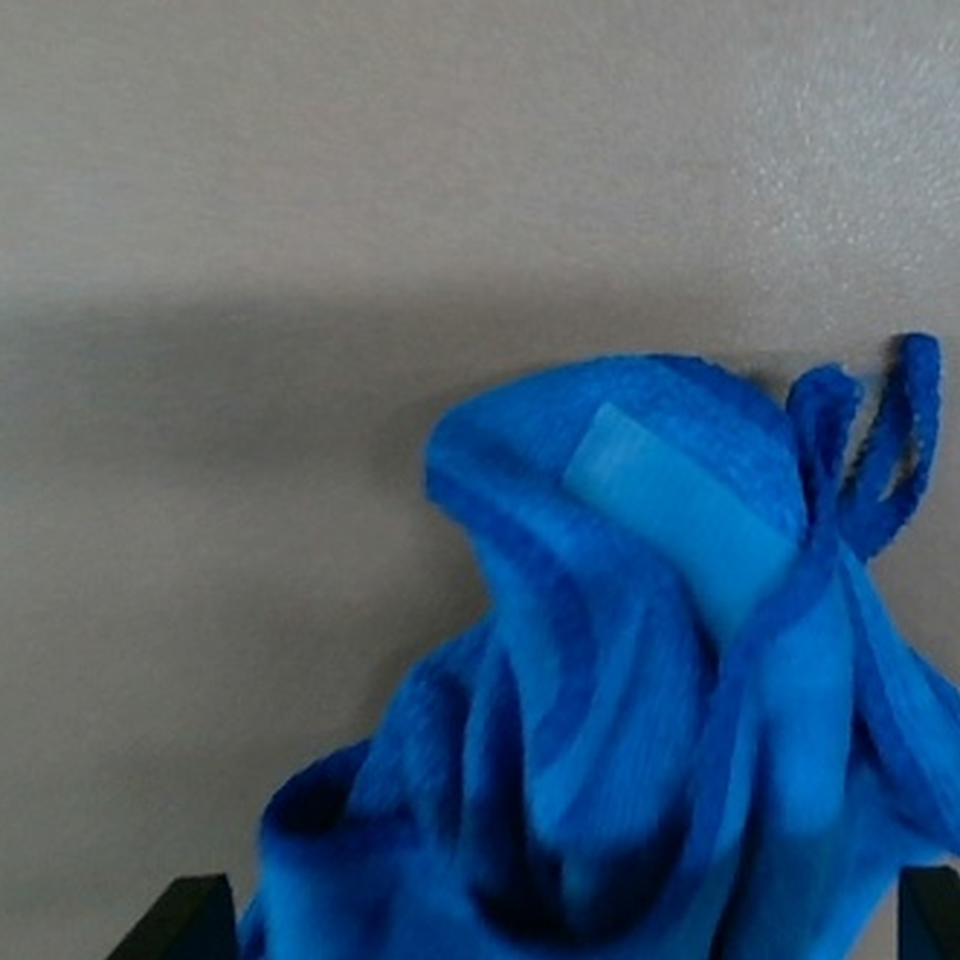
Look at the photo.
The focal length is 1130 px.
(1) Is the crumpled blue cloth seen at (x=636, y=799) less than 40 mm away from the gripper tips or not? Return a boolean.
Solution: true
